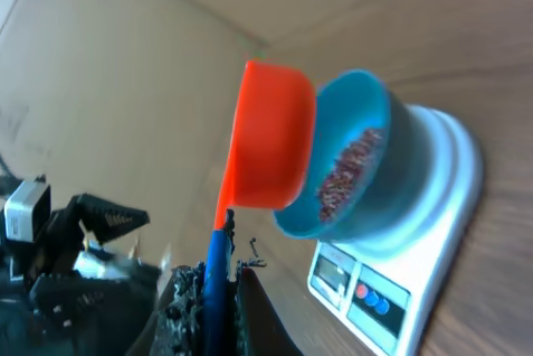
Quick one: depth of the scale at x=378, y=273 (centimeters)? Roughly is fine.
Approx. 32 cm.
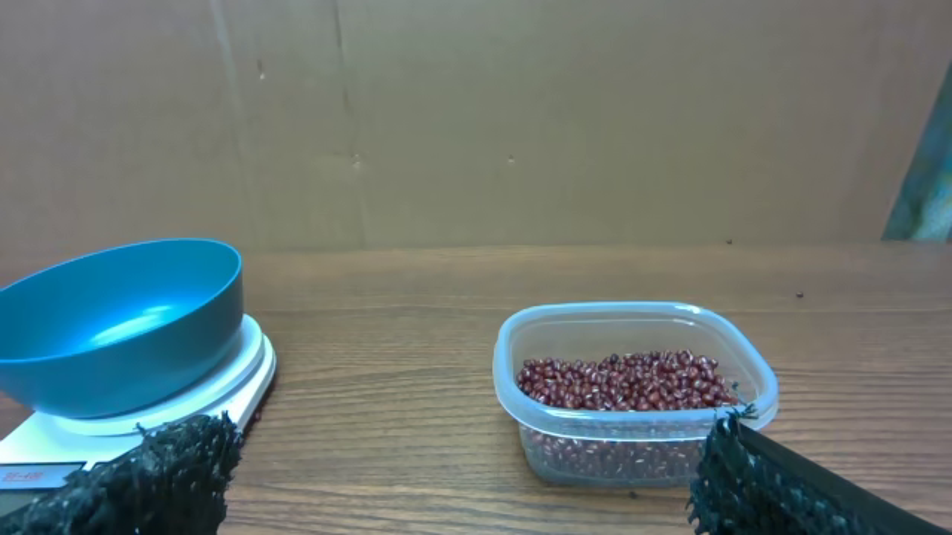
Quick one: depth of the white scale at x=54, y=446 (centimeters)? Roughly is fine.
Approx. 31 cm.
